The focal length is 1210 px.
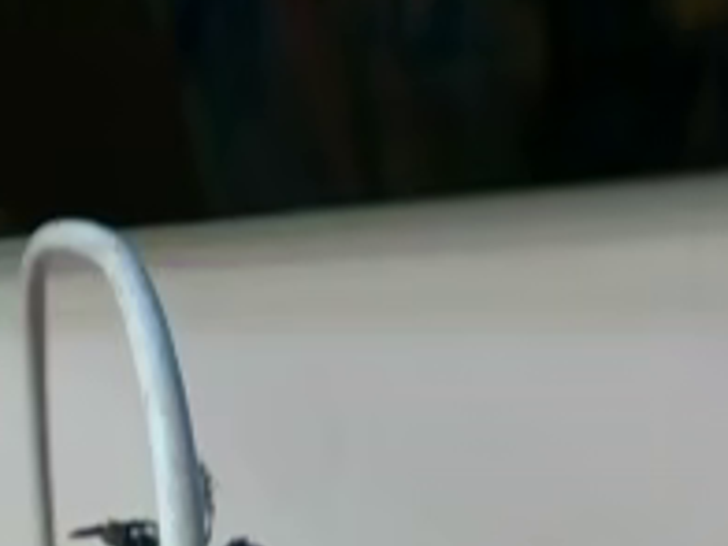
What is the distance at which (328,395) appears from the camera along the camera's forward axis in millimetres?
541

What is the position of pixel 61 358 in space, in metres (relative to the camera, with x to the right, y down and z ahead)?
(-0.159, 0.045, 0.618)

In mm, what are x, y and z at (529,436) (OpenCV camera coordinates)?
(63, 65, 505)

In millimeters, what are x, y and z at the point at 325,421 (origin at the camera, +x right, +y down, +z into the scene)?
(-20, 66, 548)

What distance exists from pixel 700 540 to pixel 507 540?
0.259ft

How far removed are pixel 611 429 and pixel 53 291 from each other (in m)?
0.283

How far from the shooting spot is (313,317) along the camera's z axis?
53.3 cm

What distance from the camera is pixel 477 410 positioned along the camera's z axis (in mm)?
511

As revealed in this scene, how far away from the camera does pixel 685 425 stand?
0.472 m

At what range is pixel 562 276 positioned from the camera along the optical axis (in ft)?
1.565

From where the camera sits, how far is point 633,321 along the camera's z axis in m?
0.468

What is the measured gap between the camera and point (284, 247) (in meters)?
0.544

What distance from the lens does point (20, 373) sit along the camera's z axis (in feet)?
2.115

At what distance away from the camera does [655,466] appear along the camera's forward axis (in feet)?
1.586
